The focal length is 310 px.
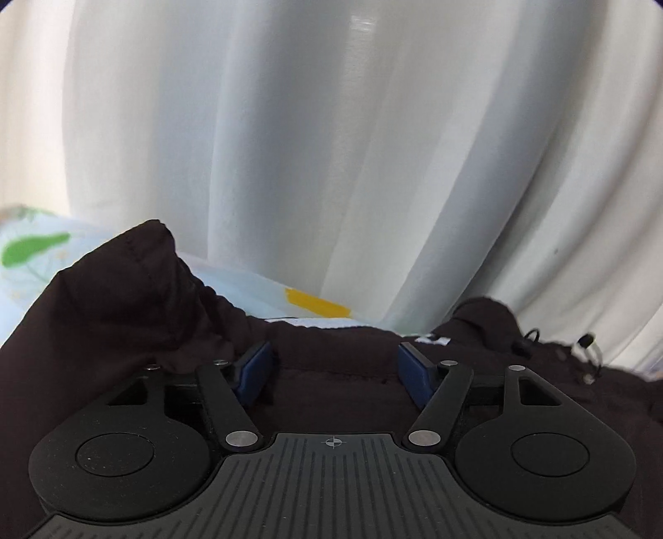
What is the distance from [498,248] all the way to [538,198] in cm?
6.9

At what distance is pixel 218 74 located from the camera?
202mm

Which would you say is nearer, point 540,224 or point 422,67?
point 422,67

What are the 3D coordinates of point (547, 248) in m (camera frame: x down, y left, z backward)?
(-0.026, -0.230, -0.271)

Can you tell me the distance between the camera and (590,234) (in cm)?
25.4

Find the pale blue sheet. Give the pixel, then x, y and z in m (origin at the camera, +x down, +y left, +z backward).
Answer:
(232, 282), at (0.008, 0.081, -0.241)

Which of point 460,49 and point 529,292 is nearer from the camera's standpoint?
point 460,49

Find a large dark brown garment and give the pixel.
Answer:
[124,299]

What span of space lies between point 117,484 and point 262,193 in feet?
0.81

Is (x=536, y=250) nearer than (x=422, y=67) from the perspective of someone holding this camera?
No

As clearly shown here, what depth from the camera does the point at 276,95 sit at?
0.684 feet

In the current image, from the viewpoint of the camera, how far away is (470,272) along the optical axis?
0.909ft

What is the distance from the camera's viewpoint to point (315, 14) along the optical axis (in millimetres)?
170

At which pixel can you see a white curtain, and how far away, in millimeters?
(331, 145), 235 millimeters

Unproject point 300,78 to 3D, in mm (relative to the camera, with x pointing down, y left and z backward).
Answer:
(-150, 25, -201)

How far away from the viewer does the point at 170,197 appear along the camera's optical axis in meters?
0.27

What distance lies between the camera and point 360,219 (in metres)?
0.27

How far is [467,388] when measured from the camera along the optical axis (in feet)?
0.26

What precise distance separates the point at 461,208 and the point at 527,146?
8.1cm

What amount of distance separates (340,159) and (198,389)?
8.28 inches
